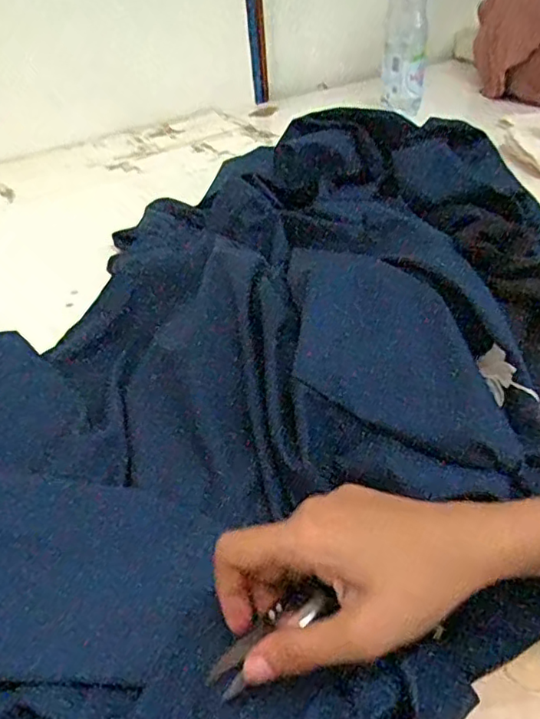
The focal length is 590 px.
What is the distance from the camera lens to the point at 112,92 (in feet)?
4.055

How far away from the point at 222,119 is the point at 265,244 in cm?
70.4

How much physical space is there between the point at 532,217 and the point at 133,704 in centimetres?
59.0

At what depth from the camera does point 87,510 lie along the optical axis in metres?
0.412

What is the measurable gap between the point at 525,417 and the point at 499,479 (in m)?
0.053

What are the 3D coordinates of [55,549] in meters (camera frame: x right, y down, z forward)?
(-0.138, 0.123, 0.390)

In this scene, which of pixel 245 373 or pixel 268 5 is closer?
pixel 245 373

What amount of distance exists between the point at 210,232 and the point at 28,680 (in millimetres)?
480

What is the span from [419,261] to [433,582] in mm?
307

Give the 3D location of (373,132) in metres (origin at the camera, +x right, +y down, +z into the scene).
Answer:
(0.136, -0.295, 0.759)

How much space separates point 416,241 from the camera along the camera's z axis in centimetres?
52.8

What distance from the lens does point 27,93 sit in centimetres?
120.1

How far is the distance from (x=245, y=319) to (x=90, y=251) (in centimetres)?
39.9

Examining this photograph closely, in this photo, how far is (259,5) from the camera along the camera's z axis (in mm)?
1299

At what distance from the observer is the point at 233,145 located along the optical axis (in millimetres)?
1109

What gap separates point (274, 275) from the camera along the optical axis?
0.546 meters

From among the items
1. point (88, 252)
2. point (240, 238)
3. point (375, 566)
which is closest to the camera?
point (375, 566)

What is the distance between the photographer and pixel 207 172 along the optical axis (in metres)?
1.005

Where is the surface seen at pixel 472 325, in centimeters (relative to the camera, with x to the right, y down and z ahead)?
(16.1, -2.7, 46.2)

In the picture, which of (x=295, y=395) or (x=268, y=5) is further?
(x=268, y=5)

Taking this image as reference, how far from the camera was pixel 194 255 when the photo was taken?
2.117 feet

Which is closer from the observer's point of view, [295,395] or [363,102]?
[295,395]

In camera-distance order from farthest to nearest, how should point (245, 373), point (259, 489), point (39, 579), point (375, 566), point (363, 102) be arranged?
point (363, 102) → point (245, 373) → point (259, 489) → point (39, 579) → point (375, 566)
